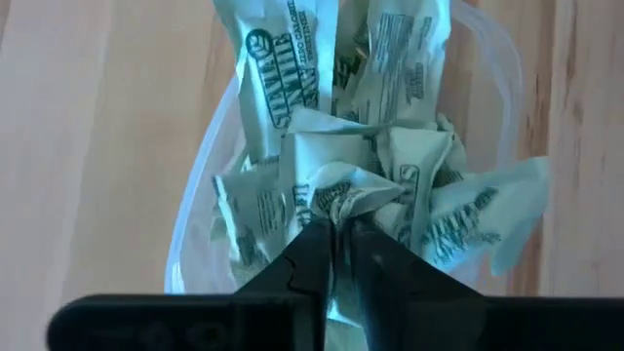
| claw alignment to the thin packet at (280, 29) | 0.020 metres to the left, 0.065 metres up |
